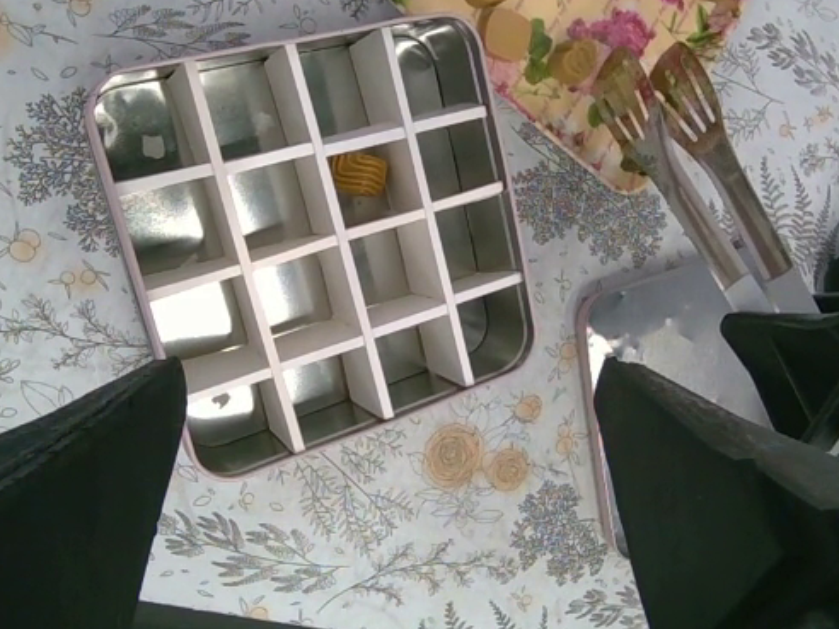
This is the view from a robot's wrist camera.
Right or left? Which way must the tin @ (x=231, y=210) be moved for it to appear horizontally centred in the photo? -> right
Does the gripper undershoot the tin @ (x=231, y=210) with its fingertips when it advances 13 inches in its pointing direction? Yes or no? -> no
